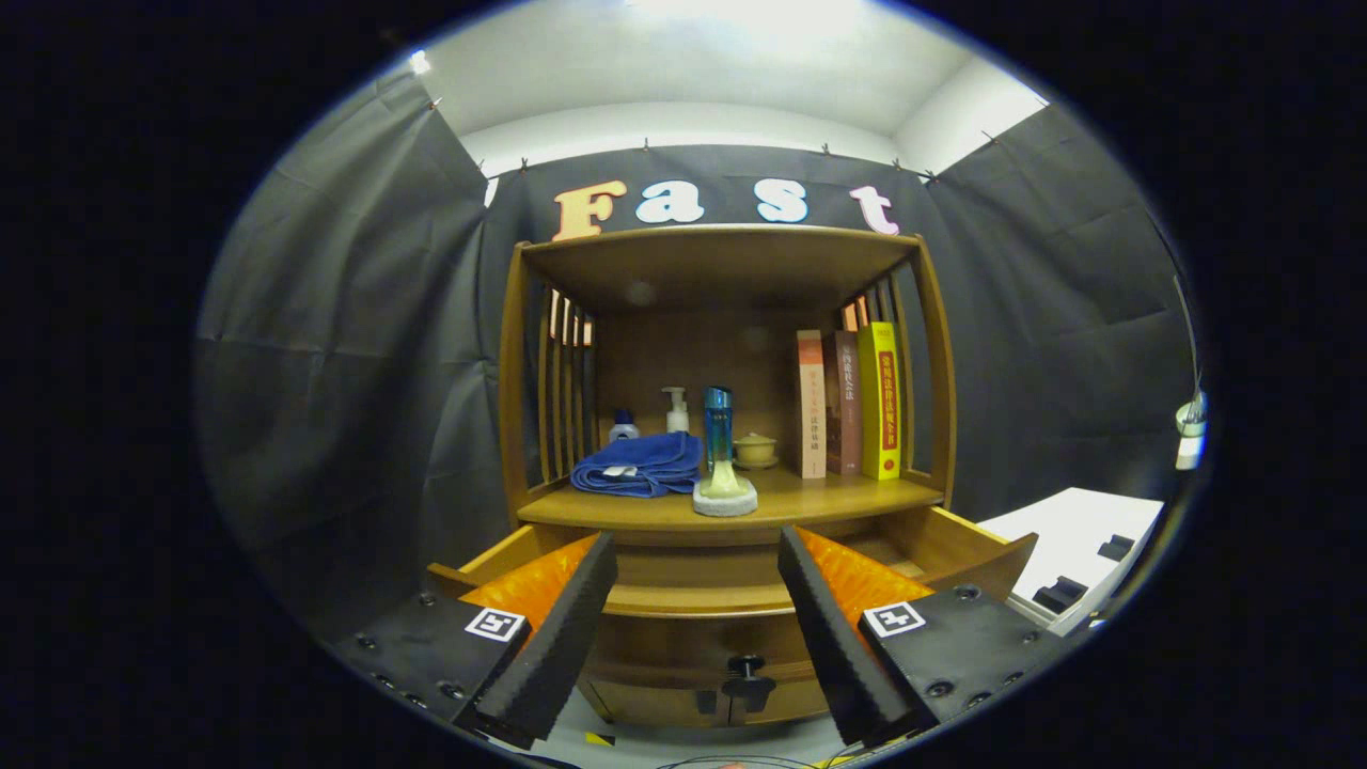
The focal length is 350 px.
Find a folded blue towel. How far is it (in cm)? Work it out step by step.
Position in the image: (639, 464)
Endpoints: (570, 474), (699, 460)
Span in the image = sqrt((699 - 570)**2 + (474 - 460)**2) = 130 px
Real span ~ 20.6 cm
Depth = focal length * real span / span in the image = 350 * 20.6 / 130 = 55.5 cm
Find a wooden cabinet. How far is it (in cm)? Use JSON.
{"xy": [727, 268], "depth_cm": 54.0}
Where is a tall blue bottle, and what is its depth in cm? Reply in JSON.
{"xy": [718, 427], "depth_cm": 70.2}
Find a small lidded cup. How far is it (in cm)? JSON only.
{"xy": [754, 450], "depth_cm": 66.6}
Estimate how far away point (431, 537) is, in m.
0.77
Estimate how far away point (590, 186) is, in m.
1.21
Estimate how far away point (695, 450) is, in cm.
57.6
